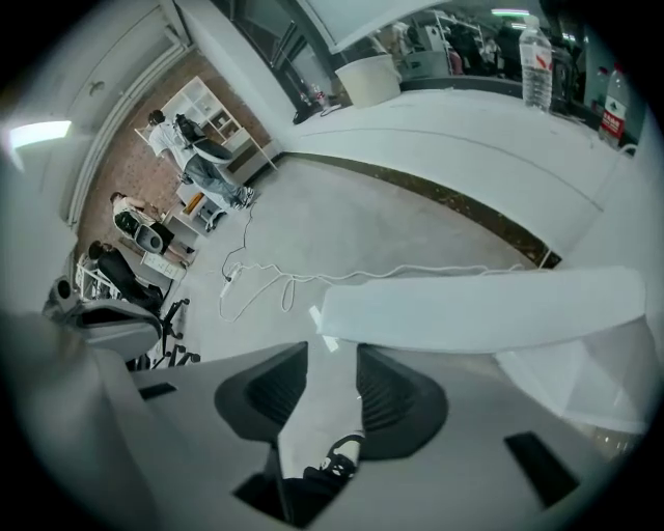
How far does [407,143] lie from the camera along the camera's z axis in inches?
18.21

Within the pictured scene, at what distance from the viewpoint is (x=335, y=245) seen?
2.240ft

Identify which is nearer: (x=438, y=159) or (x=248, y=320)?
(x=438, y=159)

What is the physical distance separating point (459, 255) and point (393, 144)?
497mm

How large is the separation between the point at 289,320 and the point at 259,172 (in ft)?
8.45

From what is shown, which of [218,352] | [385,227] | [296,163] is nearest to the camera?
[385,227]

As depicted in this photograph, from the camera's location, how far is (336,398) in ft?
1.26

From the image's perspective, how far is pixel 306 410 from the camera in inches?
15.60

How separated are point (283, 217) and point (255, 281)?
0.49 meters

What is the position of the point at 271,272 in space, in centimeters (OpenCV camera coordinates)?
(-34.1, 2.6, 79.9)

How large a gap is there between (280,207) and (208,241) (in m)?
1.59

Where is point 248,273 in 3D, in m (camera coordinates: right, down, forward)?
(-0.541, 0.037, 0.902)

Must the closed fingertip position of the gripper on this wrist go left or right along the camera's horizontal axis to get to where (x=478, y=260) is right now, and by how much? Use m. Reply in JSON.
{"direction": "right", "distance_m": 0.448}

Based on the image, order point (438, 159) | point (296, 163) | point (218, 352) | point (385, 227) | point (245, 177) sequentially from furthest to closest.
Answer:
point (245, 177) > point (296, 163) > point (218, 352) > point (385, 227) > point (438, 159)

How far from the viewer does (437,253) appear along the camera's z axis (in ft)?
1.51

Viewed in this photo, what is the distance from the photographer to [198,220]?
1943 millimetres

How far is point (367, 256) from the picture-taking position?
0.58m

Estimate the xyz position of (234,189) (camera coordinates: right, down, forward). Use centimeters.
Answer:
(-122.4, -95.3, 160.4)

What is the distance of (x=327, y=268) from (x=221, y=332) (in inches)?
29.48

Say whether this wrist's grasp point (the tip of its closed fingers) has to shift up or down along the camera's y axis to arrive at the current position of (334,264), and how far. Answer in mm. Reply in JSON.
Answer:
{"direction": "up", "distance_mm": 62}

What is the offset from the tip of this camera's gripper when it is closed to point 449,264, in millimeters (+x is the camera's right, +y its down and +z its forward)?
(362, -60, 318)

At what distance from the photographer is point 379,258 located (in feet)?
1.81

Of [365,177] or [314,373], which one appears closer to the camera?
[314,373]

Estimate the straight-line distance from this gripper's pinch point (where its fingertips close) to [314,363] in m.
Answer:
0.45

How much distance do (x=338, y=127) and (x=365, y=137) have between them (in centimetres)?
22.5

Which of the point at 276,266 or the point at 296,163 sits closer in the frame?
the point at 276,266

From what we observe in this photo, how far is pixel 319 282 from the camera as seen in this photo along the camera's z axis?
2.041 feet
